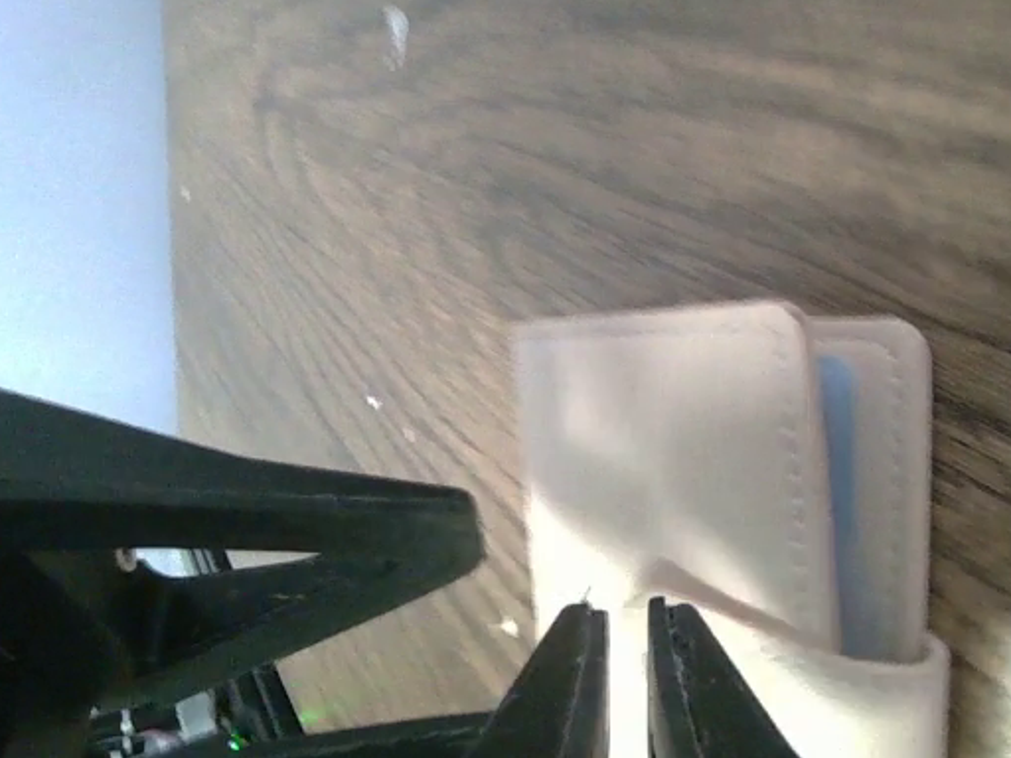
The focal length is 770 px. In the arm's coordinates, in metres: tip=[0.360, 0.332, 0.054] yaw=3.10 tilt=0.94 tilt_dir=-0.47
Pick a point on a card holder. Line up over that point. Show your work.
Card holder: pixel (725, 460)
Spot straight below the gripper: (728, 612)
Error right in the image ≈ -0.002 m
Error up in the image ≈ 0.021 m
Image right, in the arm's axes = (cos(yaw), sin(yaw)) = (cos(3.10), sin(3.10)) = (-0.999, 0.042)
Image up, in the arm's axes = (-sin(yaw), cos(yaw)) = (-0.042, -0.999)
Move = error right * image right + error up * image up = -0.002 * (-0.999, 0.042) + 0.021 * (-0.042, -0.999) = (0.001, -0.021) m
New position = tip + move = (0.360, 0.332) + (0.001, -0.021) = (0.361, 0.311) m
Length of the move = sqrt(0.001^2 + (-0.021)^2) = 0.021 m
Already lined up (within 0.02 m)? 0.021 >= 0.02, so no
